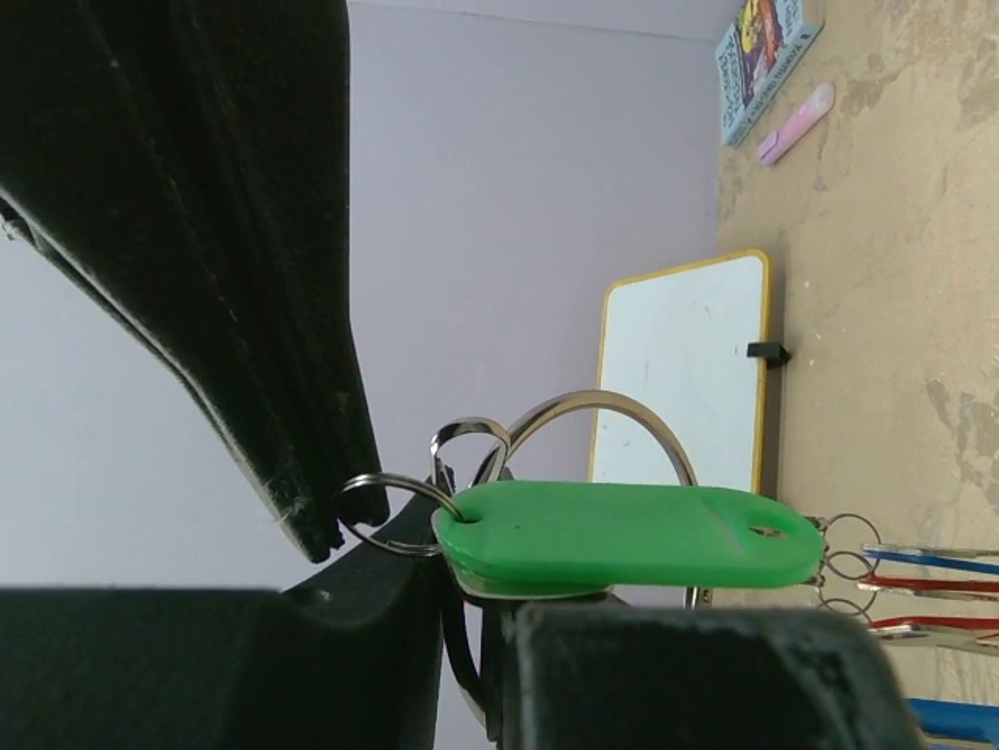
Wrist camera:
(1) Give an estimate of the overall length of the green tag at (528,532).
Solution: 5.2cm
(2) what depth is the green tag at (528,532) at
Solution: 8.2cm
